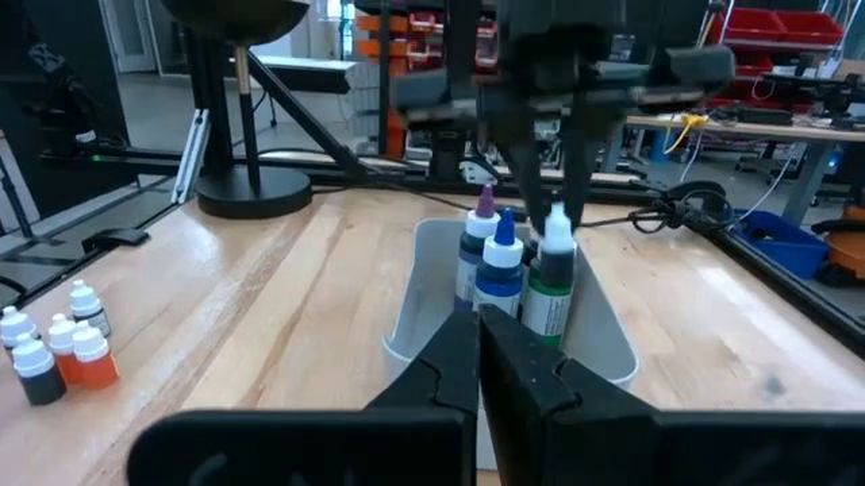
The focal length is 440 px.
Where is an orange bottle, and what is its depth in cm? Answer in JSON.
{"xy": [97, 365], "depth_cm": 28.9}
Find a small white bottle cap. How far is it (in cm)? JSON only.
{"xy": [22, 321], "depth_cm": 29.5}
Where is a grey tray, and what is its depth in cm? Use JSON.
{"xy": [596, 343], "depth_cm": 29.7}
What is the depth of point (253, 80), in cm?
62.8
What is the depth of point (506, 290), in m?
0.322
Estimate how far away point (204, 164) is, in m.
0.661
